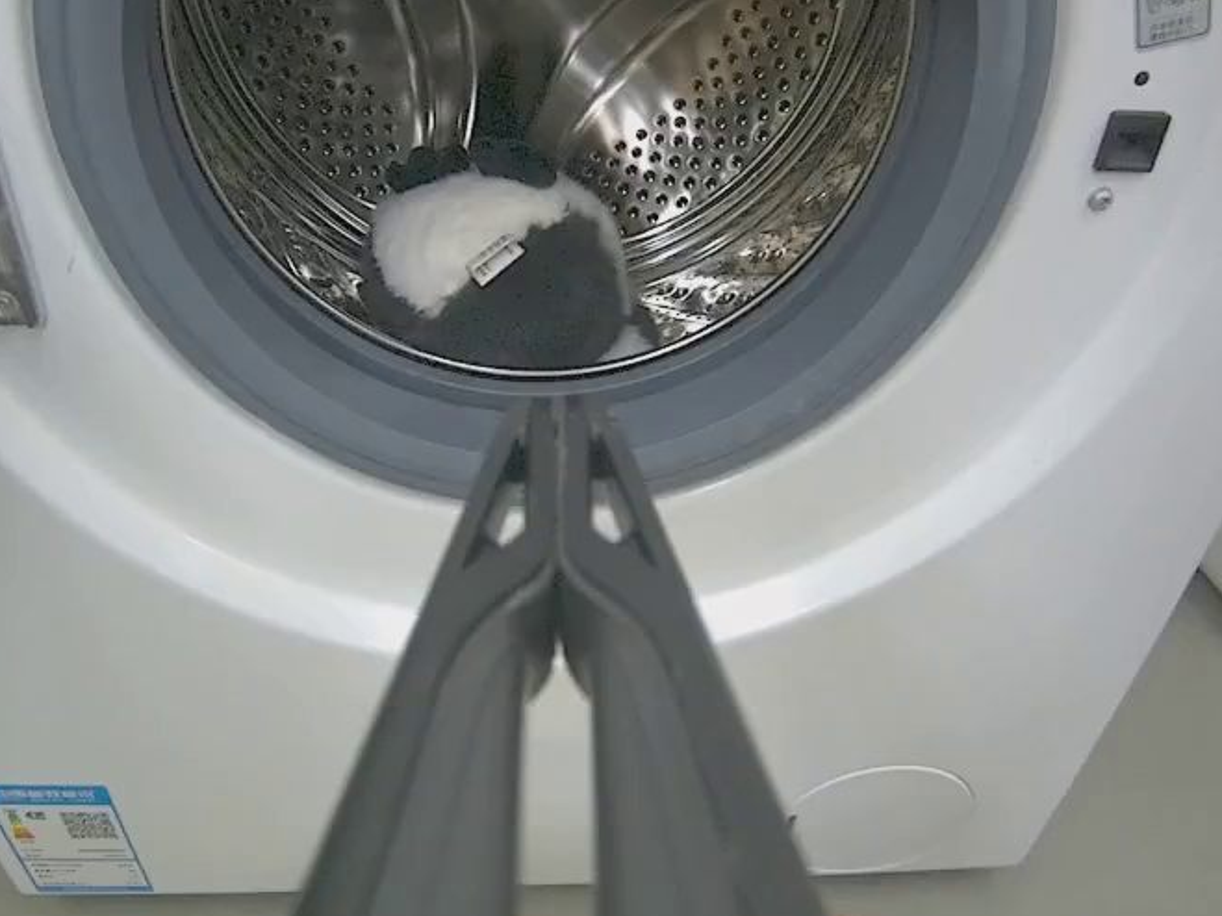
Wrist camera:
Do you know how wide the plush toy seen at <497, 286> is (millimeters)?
132 millimeters

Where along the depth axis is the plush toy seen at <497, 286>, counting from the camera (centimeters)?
45.7 centimeters

